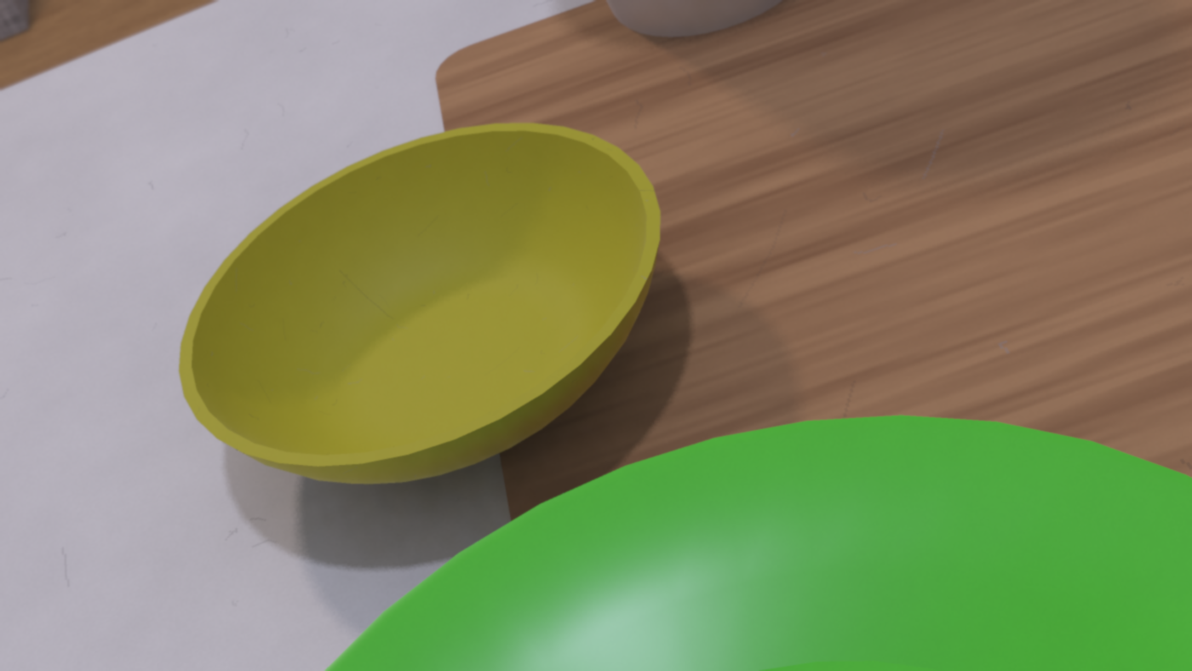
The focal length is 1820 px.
A string stretched from the bowl at (424, 304) to the spot at (593, 158) would measure 5.4cm.
The camera sees the bowl at (424, 304) at a depth of 42.8cm.
The spot at (65, 438) has a depth from the camera of 44.0cm.
The spot at (976, 393) has a depth from the camera of 35.9cm.
